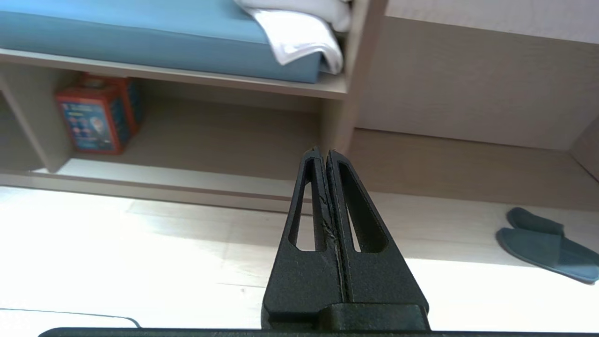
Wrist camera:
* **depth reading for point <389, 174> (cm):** 114.8
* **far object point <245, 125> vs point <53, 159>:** point <245, 125>
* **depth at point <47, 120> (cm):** 80.8
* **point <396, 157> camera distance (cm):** 122.6
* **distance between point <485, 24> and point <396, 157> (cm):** 69.1
